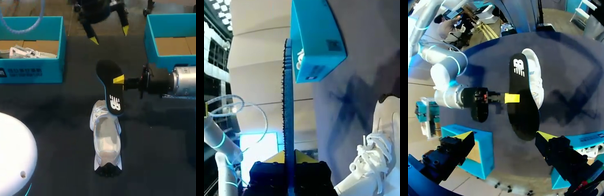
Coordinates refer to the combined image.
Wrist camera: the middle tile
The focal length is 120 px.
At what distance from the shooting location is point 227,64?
5.424ft

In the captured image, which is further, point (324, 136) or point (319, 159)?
point (319, 159)

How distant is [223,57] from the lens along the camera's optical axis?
557.2cm

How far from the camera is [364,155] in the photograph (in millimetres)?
157

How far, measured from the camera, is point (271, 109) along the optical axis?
1951mm

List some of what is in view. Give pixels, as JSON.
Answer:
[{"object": "insole", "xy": [287, 96]}]

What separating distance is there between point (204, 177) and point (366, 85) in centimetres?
678.7

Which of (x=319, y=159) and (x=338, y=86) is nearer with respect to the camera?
(x=338, y=86)

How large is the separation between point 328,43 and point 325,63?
7.6cm

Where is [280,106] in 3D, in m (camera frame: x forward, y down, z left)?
(1.961, 0.141, 0.357)

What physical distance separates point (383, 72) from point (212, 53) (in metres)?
6.743

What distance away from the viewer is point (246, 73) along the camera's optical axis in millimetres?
1757

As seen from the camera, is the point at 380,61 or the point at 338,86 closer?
the point at 380,61

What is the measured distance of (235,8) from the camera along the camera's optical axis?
154.4cm

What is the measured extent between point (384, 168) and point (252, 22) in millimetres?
2473

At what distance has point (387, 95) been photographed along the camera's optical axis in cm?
16.0

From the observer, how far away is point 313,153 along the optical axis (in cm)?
213.4

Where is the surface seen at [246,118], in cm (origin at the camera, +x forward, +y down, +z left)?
(191.8, 35.3, 96.3)
